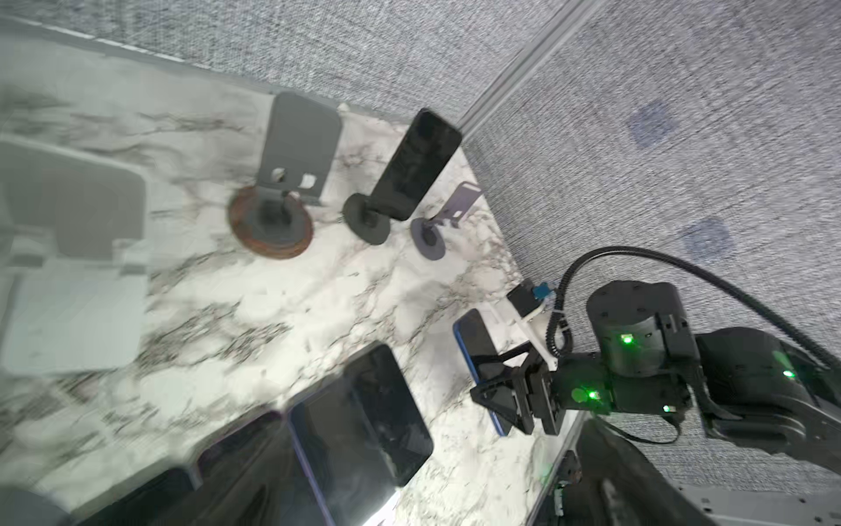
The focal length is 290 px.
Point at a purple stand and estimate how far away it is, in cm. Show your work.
Pixel: (427, 238)
Endpoints: (419, 251), (462, 182)
Span in pixels = √((462 - 419)² + (251 - 182)²) = 81 px
Real span ≈ 13.7 cm
Distance from the camera = focal length × real span / span in pixels = 290 × 13.7 / 81 = 49.0 cm
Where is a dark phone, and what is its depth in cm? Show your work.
Pixel: (430, 143)
Endpoints: (382, 213), (444, 120)
Span in pixels = √((444 - 382)² + (213 - 120)²) = 112 px
Real span ≈ 14.2 cm
Distance from the camera = focal length × real span / span in pixels = 290 × 14.2 / 112 = 36.8 cm
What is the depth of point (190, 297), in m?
0.281
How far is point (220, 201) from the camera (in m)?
0.331
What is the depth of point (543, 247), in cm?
76.0
